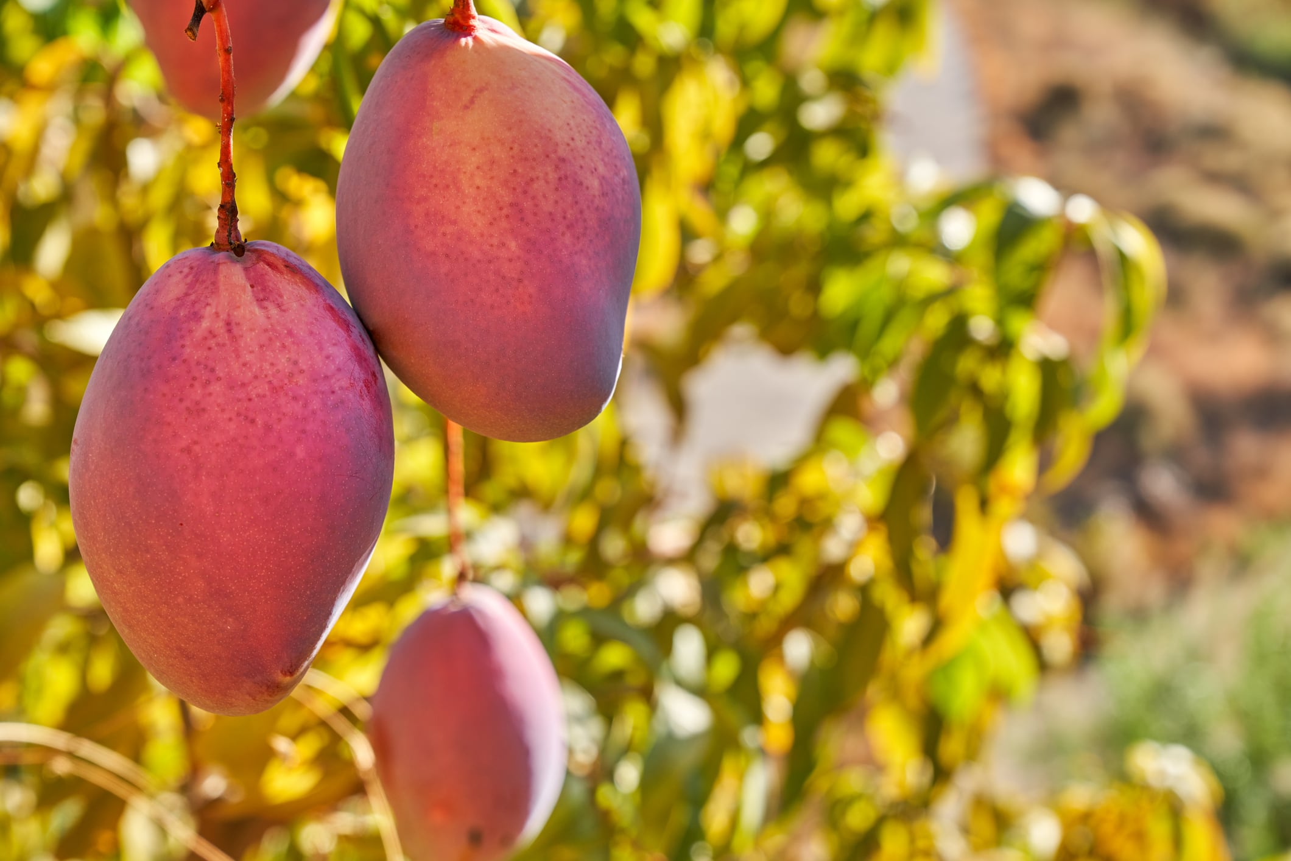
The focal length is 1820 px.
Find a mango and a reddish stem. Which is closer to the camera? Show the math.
Mango: at (232, 470), depth ≈ 49.5 cm
Reddish stem: at (456, 497), depth ≈ 64.6 cm
Compare the depths: 49.5 < 64.6
Answer: mango
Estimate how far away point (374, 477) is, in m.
0.518
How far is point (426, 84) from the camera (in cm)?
53.1
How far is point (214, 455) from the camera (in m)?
0.493
